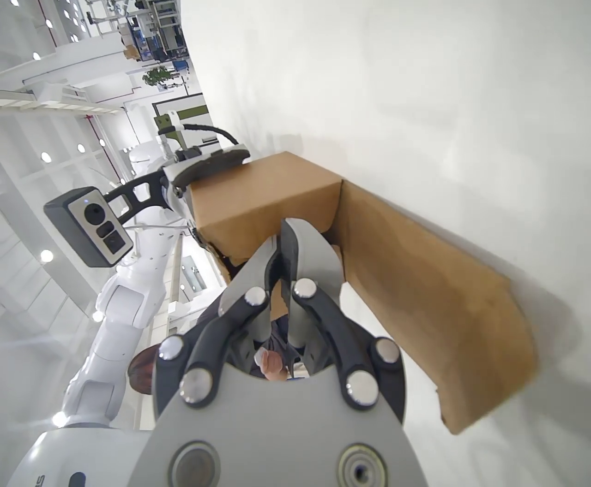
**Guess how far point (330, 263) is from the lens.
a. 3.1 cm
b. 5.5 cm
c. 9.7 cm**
c

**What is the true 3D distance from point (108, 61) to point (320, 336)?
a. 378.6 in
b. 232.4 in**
b

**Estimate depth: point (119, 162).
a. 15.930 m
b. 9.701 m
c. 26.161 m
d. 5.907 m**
d

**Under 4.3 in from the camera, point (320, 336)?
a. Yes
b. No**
a

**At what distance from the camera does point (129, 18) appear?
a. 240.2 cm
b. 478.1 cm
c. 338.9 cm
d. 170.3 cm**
c

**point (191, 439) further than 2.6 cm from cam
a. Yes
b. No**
a

